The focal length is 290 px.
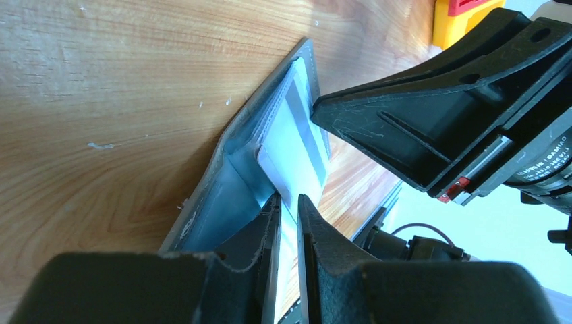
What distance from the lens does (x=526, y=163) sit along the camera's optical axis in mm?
153

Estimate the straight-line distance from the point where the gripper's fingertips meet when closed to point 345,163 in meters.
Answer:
0.150

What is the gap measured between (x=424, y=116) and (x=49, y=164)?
0.161m

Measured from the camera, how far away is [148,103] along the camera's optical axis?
0.092 meters

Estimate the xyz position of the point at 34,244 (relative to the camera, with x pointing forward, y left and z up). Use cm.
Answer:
(7.7, 6.9, -2.1)

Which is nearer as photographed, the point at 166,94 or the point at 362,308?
the point at 362,308

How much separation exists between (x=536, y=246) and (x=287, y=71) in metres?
0.748

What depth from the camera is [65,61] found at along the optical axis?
70 mm

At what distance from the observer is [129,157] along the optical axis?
0.302 ft

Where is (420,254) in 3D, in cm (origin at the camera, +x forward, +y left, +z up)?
(44.2, -19.7, -13.6)

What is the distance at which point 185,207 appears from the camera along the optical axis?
109 mm

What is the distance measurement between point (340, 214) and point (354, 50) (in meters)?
0.185

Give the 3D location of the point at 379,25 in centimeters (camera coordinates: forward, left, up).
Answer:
(24.4, -7.4, 11.7)

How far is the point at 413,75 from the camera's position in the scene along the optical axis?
0.164m

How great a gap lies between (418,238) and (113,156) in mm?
471

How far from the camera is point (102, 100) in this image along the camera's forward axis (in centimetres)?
8.0

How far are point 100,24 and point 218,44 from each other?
0.041 m

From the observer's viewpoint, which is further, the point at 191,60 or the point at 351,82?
the point at 351,82

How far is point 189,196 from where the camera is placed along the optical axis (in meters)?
0.121

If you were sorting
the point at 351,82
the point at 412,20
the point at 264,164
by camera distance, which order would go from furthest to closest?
the point at 412,20 → the point at 351,82 → the point at 264,164

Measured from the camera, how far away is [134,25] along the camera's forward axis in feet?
0.264

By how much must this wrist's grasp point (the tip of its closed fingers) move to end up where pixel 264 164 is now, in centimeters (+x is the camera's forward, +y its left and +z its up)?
(-2.2, 1.0, 1.8)

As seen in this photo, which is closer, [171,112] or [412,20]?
[171,112]

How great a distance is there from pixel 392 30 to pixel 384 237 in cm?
32.4

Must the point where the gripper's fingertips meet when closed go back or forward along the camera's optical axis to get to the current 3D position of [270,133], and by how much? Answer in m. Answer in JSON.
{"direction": "back", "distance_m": 0.020}

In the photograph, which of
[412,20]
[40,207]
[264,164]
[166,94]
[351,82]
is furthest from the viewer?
[412,20]

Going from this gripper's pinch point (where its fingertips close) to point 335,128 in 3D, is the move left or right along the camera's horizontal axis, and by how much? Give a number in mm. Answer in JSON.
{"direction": "right", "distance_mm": 27}
